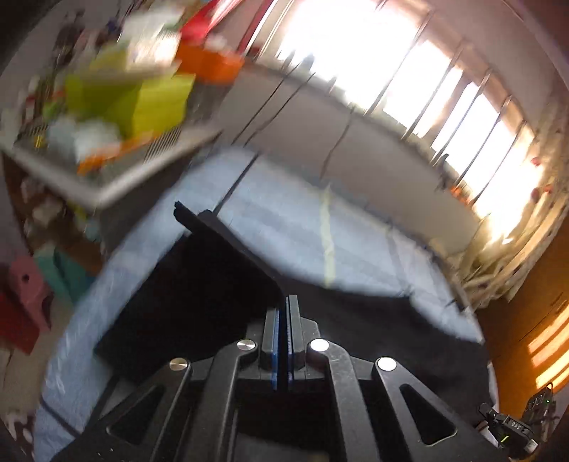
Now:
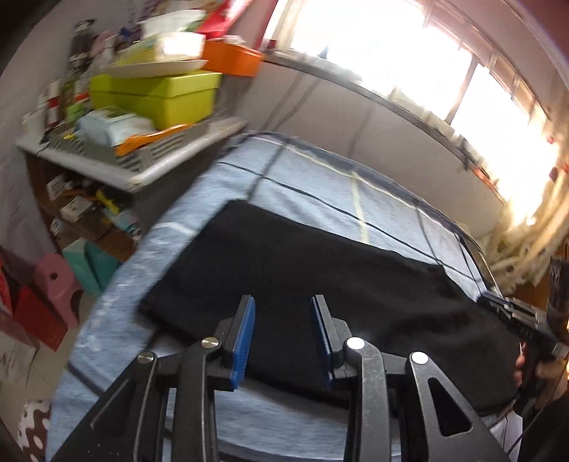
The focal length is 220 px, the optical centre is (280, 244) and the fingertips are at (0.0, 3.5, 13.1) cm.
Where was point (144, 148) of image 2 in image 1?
[107, 164]
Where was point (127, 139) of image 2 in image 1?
[89, 155]
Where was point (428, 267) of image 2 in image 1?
[393, 300]
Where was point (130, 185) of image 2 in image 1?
[93, 202]
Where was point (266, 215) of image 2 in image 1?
[225, 243]
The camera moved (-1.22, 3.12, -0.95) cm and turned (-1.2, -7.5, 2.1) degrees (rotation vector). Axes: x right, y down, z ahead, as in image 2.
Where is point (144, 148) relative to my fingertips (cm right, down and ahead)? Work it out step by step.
Same point in image 1: (107, 164)
Lens distortion: too large to triangulate
Depth by eye ≈ 23.3 cm
Right of the camera ≈ -18.4 cm
Down from the camera ≈ -12.9 cm
Offset = (right, down, depth) - fingertips = (-18.4, -12.9, 23.3) - (0.0, 3.5, 13.1) = (-18.4, -16.4, 10.2) cm
Between the fingers? no
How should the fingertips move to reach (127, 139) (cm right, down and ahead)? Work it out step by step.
Same point in image 1: (89, 155)
Lens distortion: too large to triangulate
Depth by eye ≈ 19.7 cm
Right of the camera ≈ -18.9 cm
Down from the camera ≈ -13.0 cm
Offset = (right, down, depth) - fingertips = (-18.9, -13.0, 19.7) - (0.0, 3.5, 13.1) = (-18.9, -16.5, 6.6) cm
Between the fingers? no
